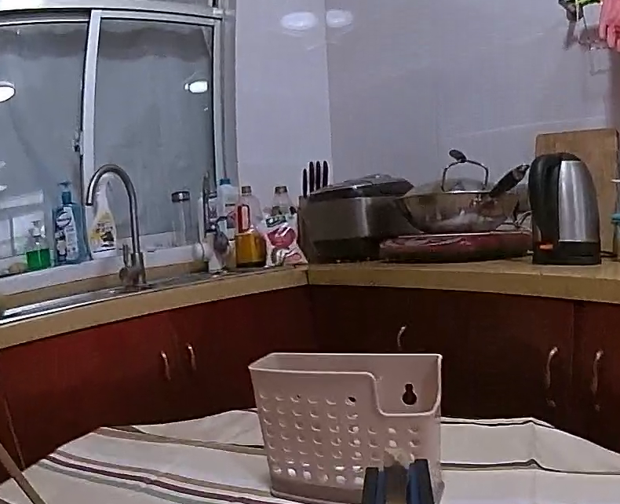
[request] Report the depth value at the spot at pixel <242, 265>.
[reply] 1.60 m
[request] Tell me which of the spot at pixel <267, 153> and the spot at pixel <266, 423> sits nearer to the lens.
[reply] the spot at pixel <266, 423>
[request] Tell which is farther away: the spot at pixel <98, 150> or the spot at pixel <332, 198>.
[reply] the spot at pixel <98, 150>
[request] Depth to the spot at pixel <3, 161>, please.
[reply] 1.46 m
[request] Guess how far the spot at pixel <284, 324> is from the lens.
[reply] 1.21 m
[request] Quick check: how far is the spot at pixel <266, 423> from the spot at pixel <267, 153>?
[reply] 1.51 m
